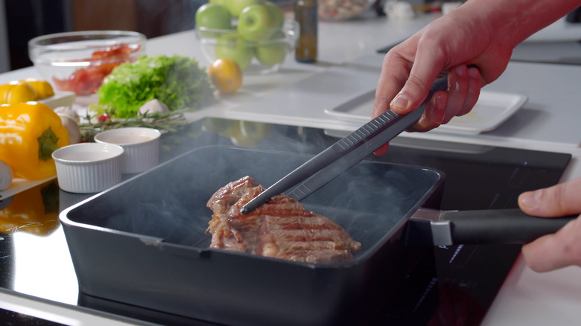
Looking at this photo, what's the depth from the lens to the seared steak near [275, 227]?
~89.3 cm
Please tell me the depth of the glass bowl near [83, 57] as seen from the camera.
~148.6 cm
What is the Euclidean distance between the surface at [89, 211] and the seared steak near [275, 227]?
~17.5 cm
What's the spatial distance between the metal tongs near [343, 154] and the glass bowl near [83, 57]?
~72.1 cm
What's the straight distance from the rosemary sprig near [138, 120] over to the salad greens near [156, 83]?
~13.3 cm
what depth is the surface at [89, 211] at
~88.0 cm
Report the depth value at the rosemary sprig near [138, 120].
~119.9 cm
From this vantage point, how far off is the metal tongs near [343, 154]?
~89.3 cm
